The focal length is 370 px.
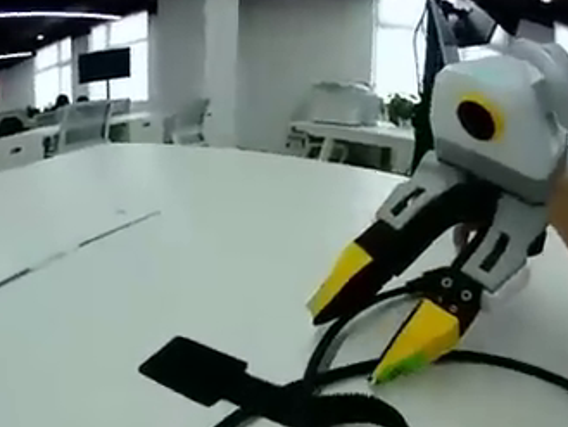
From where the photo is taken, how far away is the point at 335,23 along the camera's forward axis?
429.2cm

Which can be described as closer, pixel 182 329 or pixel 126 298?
pixel 182 329

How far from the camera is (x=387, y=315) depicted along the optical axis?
0.222 meters

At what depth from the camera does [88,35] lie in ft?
17.157

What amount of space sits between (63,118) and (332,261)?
244.7cm

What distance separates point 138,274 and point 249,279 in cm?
8.2

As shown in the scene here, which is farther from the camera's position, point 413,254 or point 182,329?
point 413,254

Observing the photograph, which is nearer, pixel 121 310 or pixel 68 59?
pixel 121 310

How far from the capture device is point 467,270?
16.4 centimetres

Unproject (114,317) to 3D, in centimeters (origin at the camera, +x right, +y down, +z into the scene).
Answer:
(-10.1, 5.9, 19.5)

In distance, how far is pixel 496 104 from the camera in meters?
0.150

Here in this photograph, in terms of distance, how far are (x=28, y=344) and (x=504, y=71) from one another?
29.4cm

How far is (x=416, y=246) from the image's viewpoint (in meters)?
0.209

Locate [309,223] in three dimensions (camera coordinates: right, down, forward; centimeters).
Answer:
(2.7, 1.0, 37.7)

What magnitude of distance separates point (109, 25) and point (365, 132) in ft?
17.052

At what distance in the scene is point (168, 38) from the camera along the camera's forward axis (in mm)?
3885

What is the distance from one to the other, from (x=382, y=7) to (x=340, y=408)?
4953 mm

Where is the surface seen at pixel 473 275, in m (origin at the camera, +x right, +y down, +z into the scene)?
(0.094, 0.026, 0.162)

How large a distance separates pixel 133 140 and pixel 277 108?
2470 millimetres

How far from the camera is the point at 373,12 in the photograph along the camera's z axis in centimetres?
407.8

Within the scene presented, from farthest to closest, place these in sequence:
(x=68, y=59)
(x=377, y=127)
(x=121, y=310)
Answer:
1. (x=68, y=59)
2. (x=377, y=127)
3. (x=121, y=310)

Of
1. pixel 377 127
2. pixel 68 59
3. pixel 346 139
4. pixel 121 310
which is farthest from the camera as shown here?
pixel 68 59

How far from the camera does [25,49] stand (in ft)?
16.563
